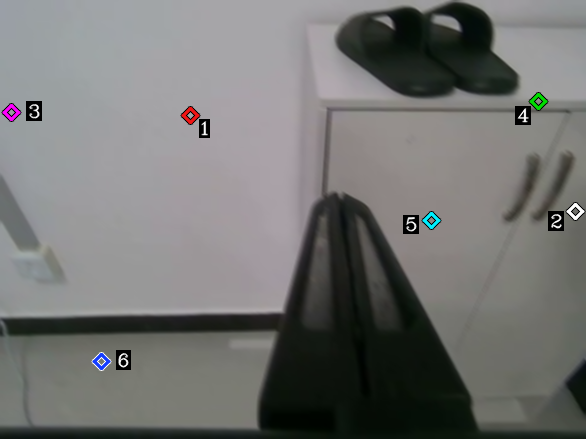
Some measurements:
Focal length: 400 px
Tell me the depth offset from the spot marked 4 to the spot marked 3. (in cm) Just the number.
30.0

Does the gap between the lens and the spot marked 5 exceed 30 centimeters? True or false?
true

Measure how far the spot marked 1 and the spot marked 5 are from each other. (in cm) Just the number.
47.6

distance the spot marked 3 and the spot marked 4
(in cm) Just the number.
83.5

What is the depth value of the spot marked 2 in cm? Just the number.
53.0

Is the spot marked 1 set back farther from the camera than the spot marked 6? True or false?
false

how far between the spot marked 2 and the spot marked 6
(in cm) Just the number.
111.4

